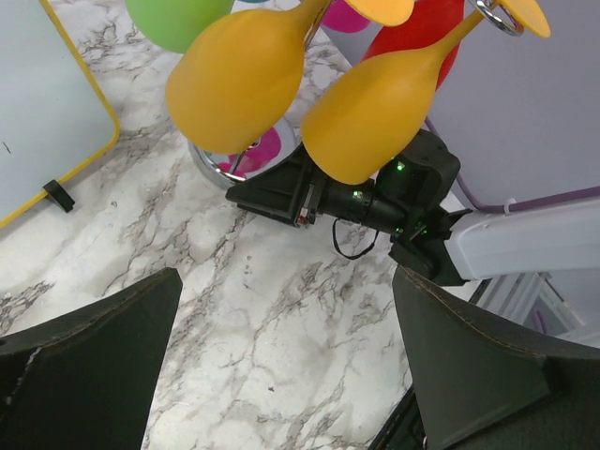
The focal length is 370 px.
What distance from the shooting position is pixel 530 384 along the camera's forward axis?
0.06m

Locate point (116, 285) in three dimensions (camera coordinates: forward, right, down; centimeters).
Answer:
(39.2, -20.0, 6.0)

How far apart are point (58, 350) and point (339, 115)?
242mm

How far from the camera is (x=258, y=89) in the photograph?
0.739ft

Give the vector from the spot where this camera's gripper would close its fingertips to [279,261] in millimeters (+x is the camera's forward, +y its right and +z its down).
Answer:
(327, -23, 22)

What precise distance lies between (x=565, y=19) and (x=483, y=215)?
29.9 cm

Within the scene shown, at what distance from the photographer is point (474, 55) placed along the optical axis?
53.3cm

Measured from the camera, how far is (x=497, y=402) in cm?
7.1

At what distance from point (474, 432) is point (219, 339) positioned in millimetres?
371

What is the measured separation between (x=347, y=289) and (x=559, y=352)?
0.45m

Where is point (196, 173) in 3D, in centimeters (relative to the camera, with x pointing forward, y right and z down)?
(46.6, -13.5, -7.1)

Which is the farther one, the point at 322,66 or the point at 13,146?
the point at 322,66

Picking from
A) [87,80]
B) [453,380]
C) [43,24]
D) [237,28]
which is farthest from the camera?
[87,80]

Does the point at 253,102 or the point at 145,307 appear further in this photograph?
the point at 253,102

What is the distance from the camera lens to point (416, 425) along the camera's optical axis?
48.0 cm

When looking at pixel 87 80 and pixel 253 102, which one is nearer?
pixel 253 102

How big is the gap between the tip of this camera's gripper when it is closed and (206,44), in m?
0.16

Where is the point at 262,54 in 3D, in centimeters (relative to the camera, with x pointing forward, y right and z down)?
(21.5, -2.4, -10.3)

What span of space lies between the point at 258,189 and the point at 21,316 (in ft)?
0.86

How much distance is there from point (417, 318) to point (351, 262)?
0.40 m

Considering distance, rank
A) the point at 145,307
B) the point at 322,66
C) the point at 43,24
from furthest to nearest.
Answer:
the point at 322,66
the point at 43,24
the point at 145,307

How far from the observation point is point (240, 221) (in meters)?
0.47

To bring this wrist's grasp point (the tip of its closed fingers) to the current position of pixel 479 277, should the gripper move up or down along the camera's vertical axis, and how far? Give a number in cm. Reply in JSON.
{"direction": "down", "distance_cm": 2.8}

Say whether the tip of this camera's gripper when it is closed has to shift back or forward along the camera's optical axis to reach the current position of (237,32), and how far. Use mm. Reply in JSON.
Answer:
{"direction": "forward", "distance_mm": 64}

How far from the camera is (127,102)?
0.46 metres

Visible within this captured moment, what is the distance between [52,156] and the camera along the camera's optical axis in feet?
1.18

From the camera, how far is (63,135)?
0.36 m
